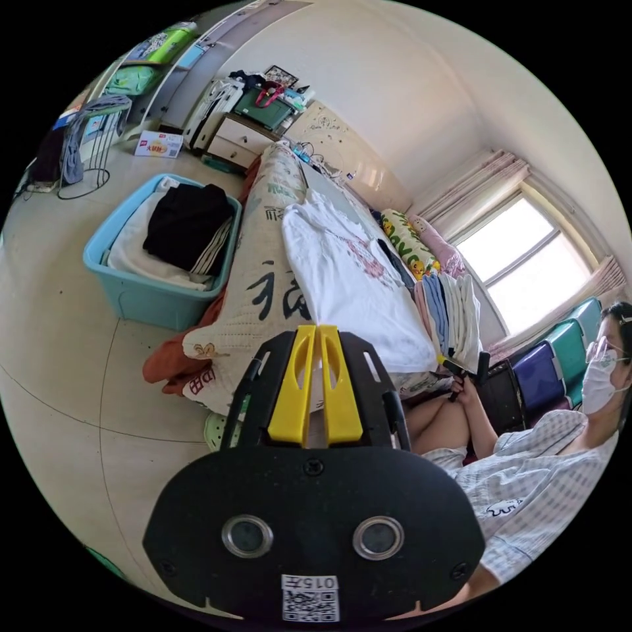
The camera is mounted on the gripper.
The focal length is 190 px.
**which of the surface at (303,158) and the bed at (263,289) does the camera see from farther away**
the surface at (303,158)

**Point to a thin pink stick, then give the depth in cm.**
not in this picture

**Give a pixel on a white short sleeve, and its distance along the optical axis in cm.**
(349,284), 39.5 centimetres

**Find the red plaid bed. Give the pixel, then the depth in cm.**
not in view

